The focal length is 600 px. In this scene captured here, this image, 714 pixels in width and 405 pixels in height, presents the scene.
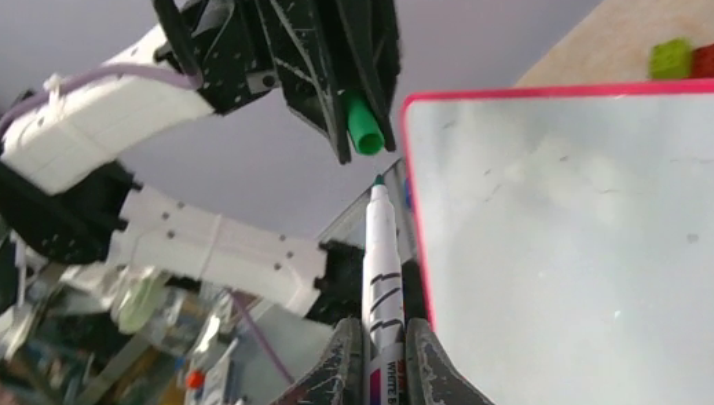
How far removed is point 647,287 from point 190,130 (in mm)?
691

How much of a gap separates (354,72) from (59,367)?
14.409ft

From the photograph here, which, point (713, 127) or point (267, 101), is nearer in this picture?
point (713, 127)

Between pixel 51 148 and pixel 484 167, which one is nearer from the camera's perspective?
pixel 484 167

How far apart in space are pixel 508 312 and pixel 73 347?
417.7 cm

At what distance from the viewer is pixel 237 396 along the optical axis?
37.25 inches

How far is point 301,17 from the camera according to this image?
24.7 cm

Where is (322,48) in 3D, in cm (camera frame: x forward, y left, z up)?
(24.4, 1.3, 6.1)

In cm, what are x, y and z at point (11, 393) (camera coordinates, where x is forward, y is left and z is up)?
(354.8, 201.0, -111.8)

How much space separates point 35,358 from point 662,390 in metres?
4.372

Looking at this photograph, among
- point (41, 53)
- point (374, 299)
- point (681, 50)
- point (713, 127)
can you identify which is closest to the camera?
point (374, 299)

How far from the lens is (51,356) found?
3995mm

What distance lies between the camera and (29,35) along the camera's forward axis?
29.78 inches

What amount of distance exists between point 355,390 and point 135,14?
29.15 inches

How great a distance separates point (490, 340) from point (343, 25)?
273 mm

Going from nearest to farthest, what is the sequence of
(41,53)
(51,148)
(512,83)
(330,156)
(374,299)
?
(374,299)
(51,148)
(41,53)
(512,83)
(330,156)

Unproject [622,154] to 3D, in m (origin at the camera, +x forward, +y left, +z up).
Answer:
(0.289, -0.133, 0.024)

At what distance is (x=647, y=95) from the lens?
0.881 feet

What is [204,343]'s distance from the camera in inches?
43.47

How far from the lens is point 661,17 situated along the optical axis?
0.622 m

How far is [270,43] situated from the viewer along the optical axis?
10.94 inches

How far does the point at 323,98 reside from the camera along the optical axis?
0.801 feet

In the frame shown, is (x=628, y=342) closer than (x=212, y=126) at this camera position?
Yes
